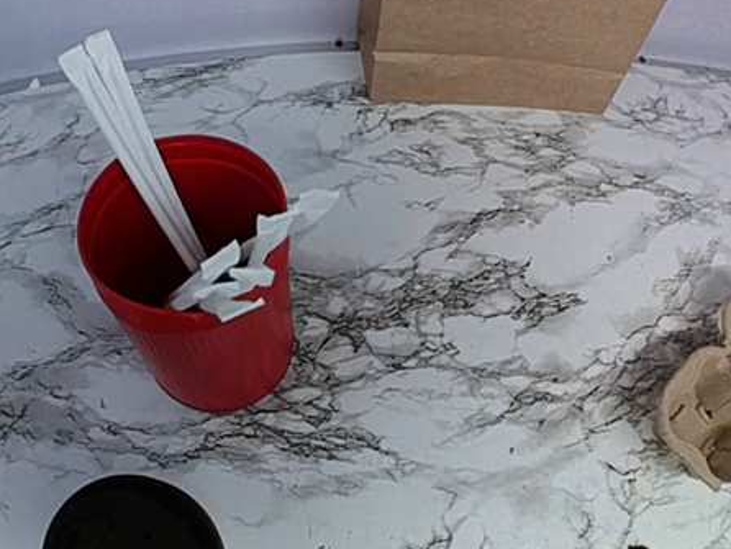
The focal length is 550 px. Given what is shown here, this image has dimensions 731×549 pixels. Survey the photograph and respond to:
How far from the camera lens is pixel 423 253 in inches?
17.20

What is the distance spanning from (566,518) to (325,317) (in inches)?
8.85

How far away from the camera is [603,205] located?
0.486 metres

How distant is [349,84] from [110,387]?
358mm

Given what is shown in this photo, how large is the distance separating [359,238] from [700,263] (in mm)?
328

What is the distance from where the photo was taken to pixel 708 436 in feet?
1.226

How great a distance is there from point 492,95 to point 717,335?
0.313 m

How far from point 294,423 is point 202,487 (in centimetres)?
7.5

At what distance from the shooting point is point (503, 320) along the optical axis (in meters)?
0.413

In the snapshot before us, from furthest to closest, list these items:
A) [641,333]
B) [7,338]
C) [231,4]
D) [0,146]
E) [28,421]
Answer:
[231,4], [0,146], [641,333], [7,338], [28,421]

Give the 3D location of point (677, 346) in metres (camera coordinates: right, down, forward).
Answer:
(0.265, 0.059, 0.417)

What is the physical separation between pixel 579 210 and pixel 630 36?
0.581ft

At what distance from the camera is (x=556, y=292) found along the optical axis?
431 mm

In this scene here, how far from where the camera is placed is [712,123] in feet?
1.917

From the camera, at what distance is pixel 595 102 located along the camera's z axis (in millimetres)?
532

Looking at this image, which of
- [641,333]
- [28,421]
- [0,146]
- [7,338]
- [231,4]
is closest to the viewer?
[28,421]

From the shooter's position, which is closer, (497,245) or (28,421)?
(28,421)

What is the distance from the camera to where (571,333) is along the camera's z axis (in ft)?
1.355

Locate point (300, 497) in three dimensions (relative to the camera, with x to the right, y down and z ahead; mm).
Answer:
(-42, 142, 334)

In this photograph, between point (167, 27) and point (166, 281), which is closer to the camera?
point (166, 281)

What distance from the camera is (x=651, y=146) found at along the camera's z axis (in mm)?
541

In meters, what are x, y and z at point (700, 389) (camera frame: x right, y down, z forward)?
(0.271, 0.090, 0.385)

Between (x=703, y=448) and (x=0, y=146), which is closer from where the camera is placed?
(x=703, y=448)
